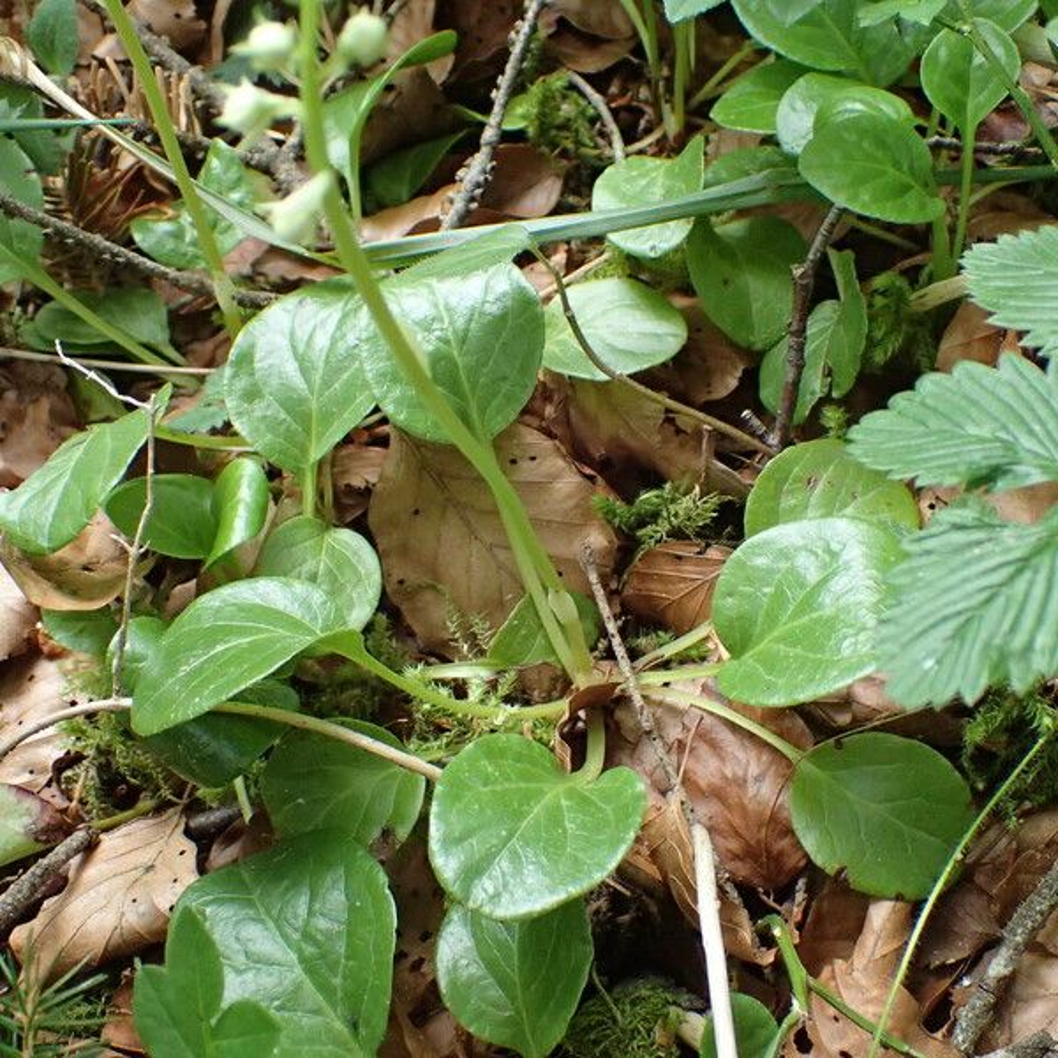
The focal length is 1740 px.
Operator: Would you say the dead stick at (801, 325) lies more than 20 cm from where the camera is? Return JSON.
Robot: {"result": true}
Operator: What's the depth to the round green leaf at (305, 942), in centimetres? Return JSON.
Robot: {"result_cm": 31.9}
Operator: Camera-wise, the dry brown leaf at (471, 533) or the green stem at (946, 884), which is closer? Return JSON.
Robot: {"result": "green stem"}
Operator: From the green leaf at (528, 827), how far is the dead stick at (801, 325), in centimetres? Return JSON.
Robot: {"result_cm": 12.4}
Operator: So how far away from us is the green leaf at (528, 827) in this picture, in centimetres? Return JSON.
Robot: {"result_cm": 30.5}
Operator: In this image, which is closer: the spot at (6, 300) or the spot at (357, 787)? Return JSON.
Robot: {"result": "spot at (357, 787)"}
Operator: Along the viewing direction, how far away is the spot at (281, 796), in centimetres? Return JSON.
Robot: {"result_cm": 34.2}
